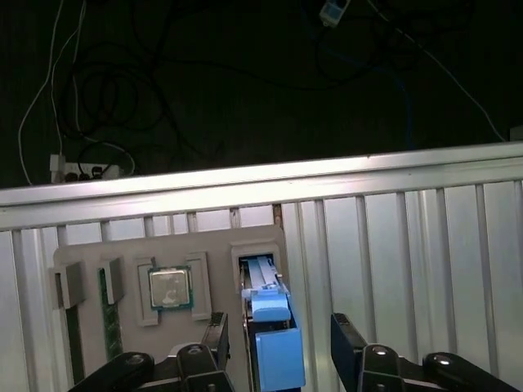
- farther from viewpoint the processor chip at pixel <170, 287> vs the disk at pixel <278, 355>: the processor chip
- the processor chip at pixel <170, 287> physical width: 0.035 m
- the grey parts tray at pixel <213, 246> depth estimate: 0.291 m
